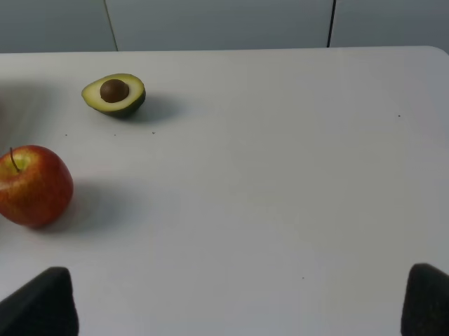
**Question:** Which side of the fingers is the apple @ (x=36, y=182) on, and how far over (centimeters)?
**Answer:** left: 17.7 cm

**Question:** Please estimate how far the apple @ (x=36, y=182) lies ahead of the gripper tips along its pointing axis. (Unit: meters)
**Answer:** 0.286 m

